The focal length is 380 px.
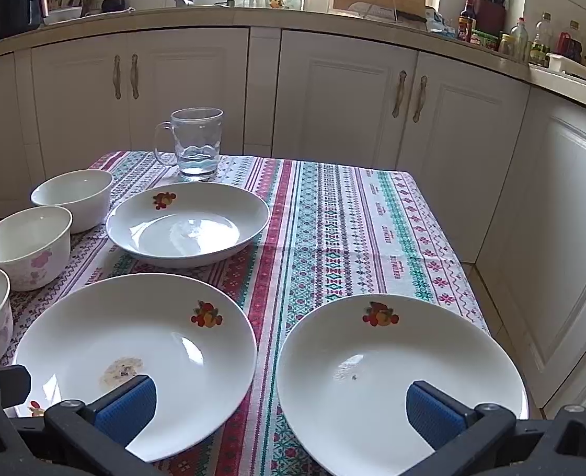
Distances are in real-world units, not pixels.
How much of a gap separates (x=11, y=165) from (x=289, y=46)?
3.586ft

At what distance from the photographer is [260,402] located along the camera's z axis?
10.03 inches

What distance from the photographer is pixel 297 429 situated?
0.208 m

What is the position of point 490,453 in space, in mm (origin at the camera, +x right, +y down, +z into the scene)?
(44, 45, 67)

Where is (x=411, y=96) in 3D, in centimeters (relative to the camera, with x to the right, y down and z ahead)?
(34.2, -42.0, 105.0)

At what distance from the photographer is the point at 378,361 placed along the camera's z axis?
290mm

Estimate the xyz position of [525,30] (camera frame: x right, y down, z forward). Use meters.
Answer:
(0.811, -0.768, 1.059)

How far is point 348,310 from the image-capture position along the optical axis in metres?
0.308

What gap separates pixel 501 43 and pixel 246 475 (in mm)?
1523

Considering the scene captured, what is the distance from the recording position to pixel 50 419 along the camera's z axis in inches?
2.73

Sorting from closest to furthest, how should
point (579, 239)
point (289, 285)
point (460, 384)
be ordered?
1. point (460, 384)
2. point (289, 285)
3. point (579, 239)

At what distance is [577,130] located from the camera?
754mm

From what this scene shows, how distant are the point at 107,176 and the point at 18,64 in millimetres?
1028

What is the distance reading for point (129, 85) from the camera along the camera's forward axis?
106.6cm

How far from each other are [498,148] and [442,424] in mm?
1215

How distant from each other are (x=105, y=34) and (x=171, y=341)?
1095mm

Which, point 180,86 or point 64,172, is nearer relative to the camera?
point 180,86

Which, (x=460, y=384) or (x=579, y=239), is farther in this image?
(x=579, y=239)

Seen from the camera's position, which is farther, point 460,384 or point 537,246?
point 537,246

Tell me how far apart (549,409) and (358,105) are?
3.166ft

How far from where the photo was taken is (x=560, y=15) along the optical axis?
1.002 metres

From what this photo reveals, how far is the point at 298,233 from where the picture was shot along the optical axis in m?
0.465

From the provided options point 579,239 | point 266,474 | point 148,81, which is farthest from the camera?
point 148,81
